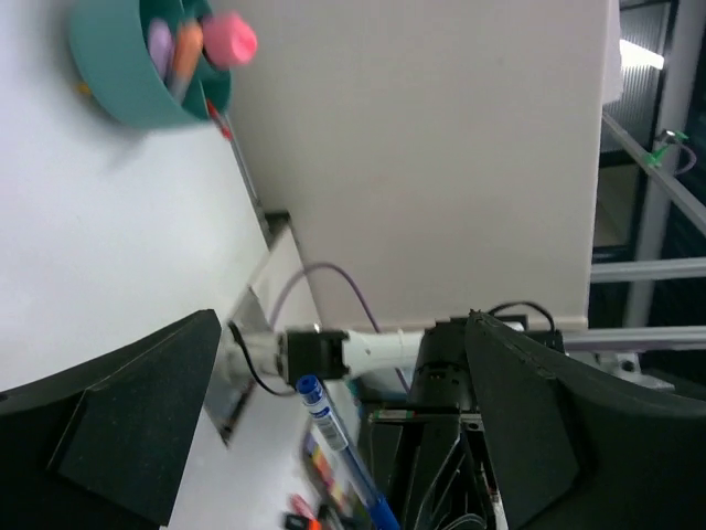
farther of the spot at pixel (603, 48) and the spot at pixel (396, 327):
the spot at pixel (396, 327)
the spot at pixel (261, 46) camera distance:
67.4 centimetres
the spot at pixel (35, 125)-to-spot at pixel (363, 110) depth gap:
33.5 centimetres
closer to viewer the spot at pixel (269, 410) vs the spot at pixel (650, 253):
the spot at pixel (269, 410)
